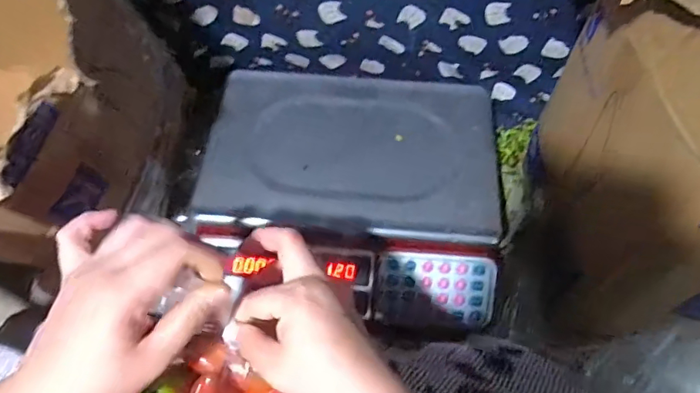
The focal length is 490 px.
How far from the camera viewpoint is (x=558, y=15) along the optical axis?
586 mm

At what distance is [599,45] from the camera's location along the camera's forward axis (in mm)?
469

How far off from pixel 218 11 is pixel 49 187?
30.3 cm

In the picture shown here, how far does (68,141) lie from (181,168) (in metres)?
0.21

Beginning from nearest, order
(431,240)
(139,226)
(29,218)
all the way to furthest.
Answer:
(139,226) < (29,218) < (431,240)

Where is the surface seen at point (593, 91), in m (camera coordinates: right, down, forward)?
(0.236, -0.102, 0.473)

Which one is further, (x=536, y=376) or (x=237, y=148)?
(x=237, y=148)

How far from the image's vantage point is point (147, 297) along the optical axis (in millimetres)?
260

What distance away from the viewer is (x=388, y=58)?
647 mm

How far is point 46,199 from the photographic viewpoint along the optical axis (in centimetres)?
40.5

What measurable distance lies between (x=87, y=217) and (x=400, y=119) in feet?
1.31

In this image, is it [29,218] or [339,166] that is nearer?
[29,218]

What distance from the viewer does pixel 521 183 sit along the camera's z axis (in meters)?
0.69

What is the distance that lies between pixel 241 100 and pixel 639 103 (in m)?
0.42

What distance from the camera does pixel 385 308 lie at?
549 mm

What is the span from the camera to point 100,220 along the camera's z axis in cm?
30.7

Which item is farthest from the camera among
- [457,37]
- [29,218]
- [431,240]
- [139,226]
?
[457,37]

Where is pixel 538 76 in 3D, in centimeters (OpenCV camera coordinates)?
(25.8, -16.4, 66.8)

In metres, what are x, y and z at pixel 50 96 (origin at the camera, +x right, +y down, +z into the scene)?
(-0.230, -0.077, 0.375)

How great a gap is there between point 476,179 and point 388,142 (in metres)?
0.11

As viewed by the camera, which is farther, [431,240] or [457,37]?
[457,37]

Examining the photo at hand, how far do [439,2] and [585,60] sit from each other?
18.0 cm

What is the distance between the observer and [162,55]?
0.56m
